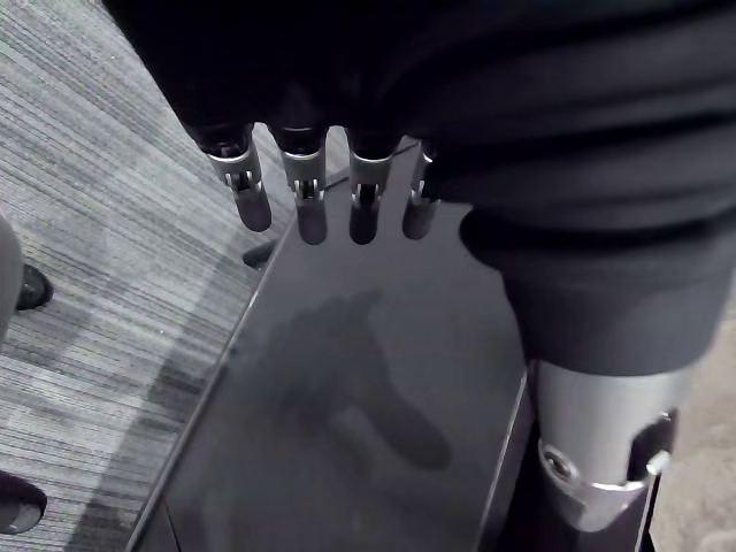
> Which one is more in the foreground, the surface at (468, 351) or the dark cabinet at (344, 401)? Reply in plain English.
Of the surface at (468, 351) and the dark cabinet at (344, 401), the camera is closer to the surface at (468, 351).
> Find the depth of the surface at (489, 251). Reply in plain English.
Relative to the camera, the surface at (489, 251) sits at a depth of 0.065 metres.
> am i right that the surface at (401, 344) is further from camera than the surface at (564, 427)
Yes or no?
Yes.
> How far away from the viewer does the surface at (415, 342) sit? Reply in plain English.
The camera is separated from the surface at (415, 342) by 0.173 metres.
> Where along the depth axis is the surface at (204, 415), counting from the camera? Reply in plain English.
From where the picture was taken, the surface at (204, 415) is about 0.334 metres away.
> How far does the surface at (45, 274) lie from the point of view of this shot? Reply in plain English.
As far as I can tell, the surface at (45, 274) is 0.484 metres from the camera.
